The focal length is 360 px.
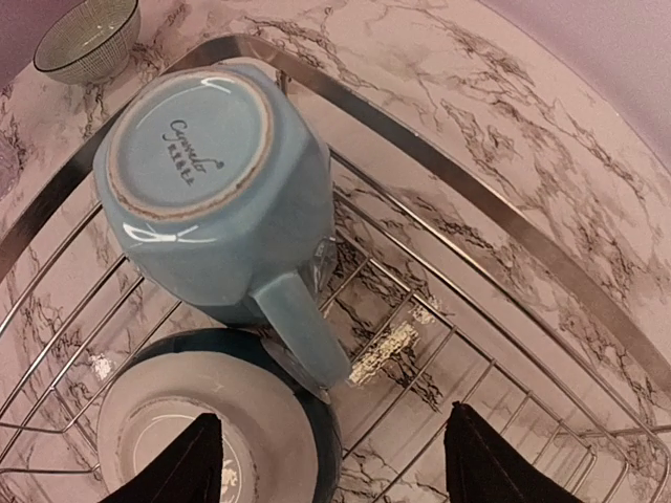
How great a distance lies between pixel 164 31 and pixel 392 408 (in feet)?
1.280

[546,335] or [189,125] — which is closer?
[189,125]

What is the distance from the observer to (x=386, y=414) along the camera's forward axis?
0.191 meters

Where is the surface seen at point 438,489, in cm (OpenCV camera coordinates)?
(6.6, 14.2, 17.3)

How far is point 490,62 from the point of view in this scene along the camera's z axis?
0.273 meters

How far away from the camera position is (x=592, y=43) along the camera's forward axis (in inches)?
9.84

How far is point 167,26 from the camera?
0.991 feet

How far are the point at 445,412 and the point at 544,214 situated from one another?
15.3 centimetres

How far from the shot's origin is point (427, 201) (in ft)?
0.757

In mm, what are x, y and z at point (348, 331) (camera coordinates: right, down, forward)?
(12, 48, 206)

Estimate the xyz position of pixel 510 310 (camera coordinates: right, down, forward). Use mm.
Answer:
(116, 39, 206)

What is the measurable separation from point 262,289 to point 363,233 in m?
0.130

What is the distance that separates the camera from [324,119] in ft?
0.830

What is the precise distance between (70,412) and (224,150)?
0.230m

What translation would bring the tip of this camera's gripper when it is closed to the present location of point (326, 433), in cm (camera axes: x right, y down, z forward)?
(-0.1, 1.8, 3.1)

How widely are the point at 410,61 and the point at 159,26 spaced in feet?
0.853

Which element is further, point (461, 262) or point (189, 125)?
point (461, 262)

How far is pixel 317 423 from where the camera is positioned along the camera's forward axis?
0.123m

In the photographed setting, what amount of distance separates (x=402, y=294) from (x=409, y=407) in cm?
6.7

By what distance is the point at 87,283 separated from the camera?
21.9cm

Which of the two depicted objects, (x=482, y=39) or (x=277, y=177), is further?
(x=482, y=39)

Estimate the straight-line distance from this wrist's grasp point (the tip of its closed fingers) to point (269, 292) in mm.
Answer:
44

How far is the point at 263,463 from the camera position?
0.106 meters

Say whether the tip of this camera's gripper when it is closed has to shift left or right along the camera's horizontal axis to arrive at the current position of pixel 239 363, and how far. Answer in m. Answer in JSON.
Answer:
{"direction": "left", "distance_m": 0.033}

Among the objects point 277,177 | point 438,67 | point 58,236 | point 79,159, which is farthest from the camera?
point 438,67

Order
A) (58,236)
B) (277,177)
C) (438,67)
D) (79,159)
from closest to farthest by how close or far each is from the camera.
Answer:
(277,177) → (79,159) → (58,236) → (438,67)

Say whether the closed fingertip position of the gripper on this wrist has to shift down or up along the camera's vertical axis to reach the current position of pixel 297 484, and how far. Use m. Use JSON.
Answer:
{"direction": "down", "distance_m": 0.031}
